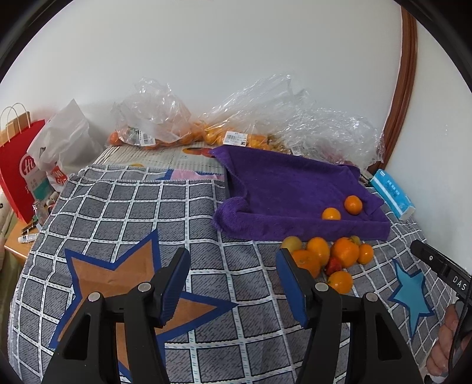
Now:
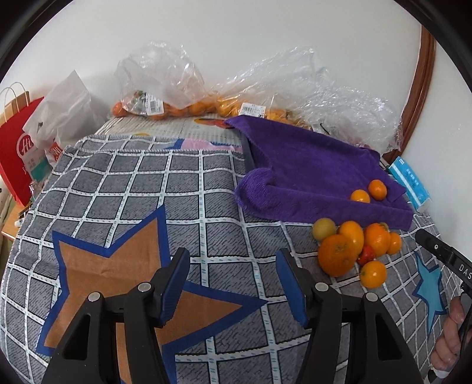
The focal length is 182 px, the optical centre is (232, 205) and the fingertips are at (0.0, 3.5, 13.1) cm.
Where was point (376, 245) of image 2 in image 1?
[343, 257]
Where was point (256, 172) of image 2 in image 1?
[230, 201]
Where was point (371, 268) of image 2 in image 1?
[336, 277]
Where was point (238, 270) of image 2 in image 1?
[215, 280]
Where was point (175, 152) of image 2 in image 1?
[166, 182]
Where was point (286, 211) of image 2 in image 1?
[256, 232]
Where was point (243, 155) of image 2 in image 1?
[224, 183]
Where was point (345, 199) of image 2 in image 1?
[312, 219]
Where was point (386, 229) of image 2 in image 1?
[354, 242]
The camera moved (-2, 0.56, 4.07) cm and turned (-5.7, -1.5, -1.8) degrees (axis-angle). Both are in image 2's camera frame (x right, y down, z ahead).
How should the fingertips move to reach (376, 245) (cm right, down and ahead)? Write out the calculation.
In image 1: (343, 257)
Lens distortion: too large to triangulate
Estimated depth ≈ 15.8 cm
Right of the camera ≈ 16.6 cm
Down from the camera ≈ 4.6 cm
From the fingertips = (right, down, depth) - fingertips = (16.6, 4.6, 15.8) - (0.0, 3.5, 13.1) = (16.6, 1.1, 2.7) cm
Is that point where the fingertips would close? no
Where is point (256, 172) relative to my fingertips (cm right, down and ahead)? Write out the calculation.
In image 1: (230, 201)
Lens distortion: small
Without the rotation = (230, 201) rotated by (5.7, 1.5, 1.8) degrees = (235, 183)
Parallax in x = 235 - 256 = -21 px
Pixels from centre = 235 - 232 = 3 px
Depth = (focal length * move right - pixels from centre * move ahead) / parallax = (182 * (-2) - 3 * 4.07) / (-21) = (-364 - 12.21) / (-21) = -376.21 / (-21) = 17.9 cm
Right of the camera = (x - centre x) * depth / focal length = (256 - 232) * 17.9 / 182 = 2.4 cm
Down from the camera = (y - centre y) * depth / focal length = (172 - 205) * 17.9 / 182 = -3.2 cm
From the fingertips = (right, down, depth) - fingertips = (2.4, -3.2, 17.9) - (0.0, 3.5, 13.1) = (2.4, -6.7, 4.8) cm
Is that point where the fingertips would close? no
